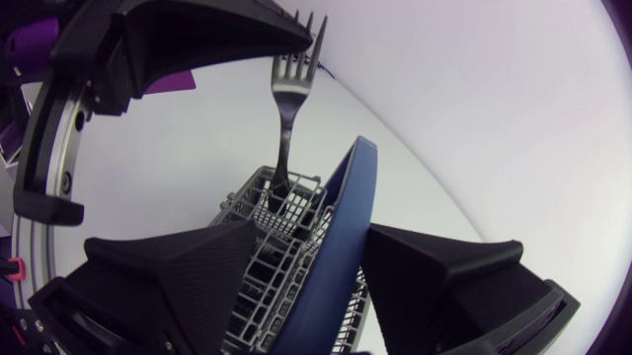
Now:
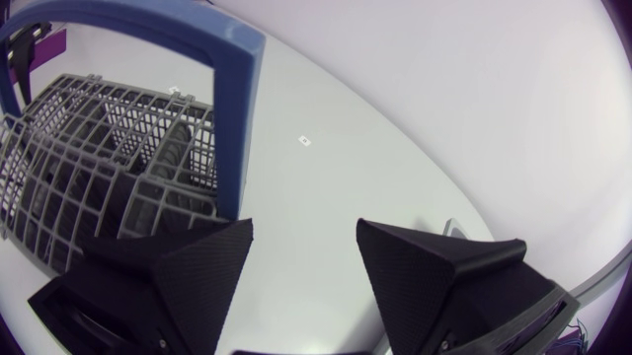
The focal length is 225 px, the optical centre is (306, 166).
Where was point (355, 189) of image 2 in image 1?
hidden
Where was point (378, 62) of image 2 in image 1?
[478, 182]
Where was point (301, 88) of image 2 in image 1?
[424, 201]
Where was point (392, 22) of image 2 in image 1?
[497, 151]
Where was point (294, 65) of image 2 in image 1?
[417, 174]
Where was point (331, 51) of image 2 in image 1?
[443, 164]
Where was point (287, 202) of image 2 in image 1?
hidden
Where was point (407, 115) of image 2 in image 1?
[488, 228]
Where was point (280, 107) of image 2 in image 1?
[415, 221]
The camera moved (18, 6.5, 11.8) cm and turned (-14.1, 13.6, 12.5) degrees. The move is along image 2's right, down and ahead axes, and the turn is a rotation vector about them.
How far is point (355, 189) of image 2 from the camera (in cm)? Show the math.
Match in image 1: hidden, so can't triangulate
Estimated depth ≈ 33.1 cm
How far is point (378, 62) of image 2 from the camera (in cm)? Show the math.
Match in image 1: (478, 182)
Lens distortion: too large to triangulate
Estimated depth ≈ 48.1 cm
